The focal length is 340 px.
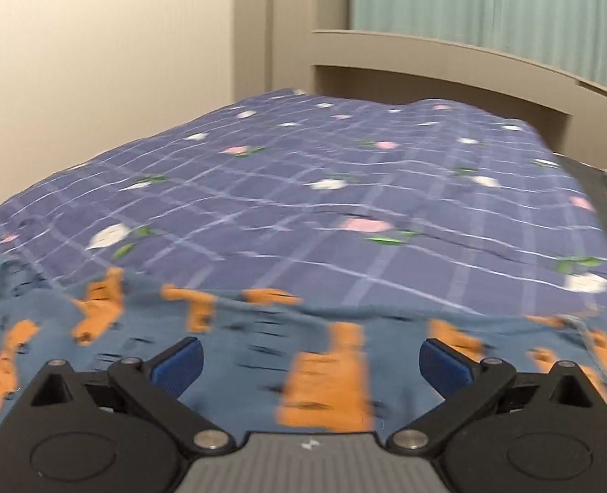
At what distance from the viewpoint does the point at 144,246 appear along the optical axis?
0.33 metres

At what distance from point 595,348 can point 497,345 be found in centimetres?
9.7

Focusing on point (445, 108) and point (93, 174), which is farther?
point (445, 108)

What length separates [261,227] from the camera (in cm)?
36.8

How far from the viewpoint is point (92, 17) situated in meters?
0.97

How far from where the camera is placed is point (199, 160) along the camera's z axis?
0.56 m

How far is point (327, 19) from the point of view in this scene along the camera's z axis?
1.61m

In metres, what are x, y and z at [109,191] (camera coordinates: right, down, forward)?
(-0.301, -0.088, 0.461)

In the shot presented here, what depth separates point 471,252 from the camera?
0.31 m

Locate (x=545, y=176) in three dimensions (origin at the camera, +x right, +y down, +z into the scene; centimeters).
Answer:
(43.4, -13.1, 48.9)

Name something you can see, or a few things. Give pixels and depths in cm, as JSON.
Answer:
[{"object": "pants", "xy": [261, 345], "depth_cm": 20.3}]

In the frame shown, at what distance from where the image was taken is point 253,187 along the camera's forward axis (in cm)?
46.4

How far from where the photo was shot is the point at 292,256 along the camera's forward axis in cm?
29.9

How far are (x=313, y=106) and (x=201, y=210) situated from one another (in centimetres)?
73.6

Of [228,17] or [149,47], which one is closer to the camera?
[149,47]

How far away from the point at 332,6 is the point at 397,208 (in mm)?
1823

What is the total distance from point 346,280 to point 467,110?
96.3 cm

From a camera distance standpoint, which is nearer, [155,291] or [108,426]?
[108,426]
